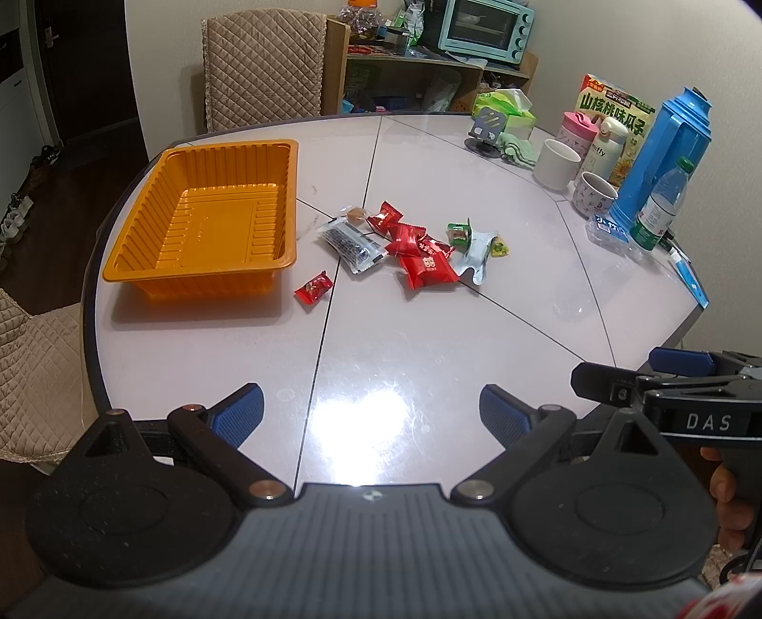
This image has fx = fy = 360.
Which would the camera see as farther away: the opened pouch or the lone candy?
Answer: opened pouch
I'm curious how wide the flat packet is. (Unit: centimeters) Number only.
Answer: 4.2
Which of these is closer to the viewer: the table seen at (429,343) or the chair?
Answer: table
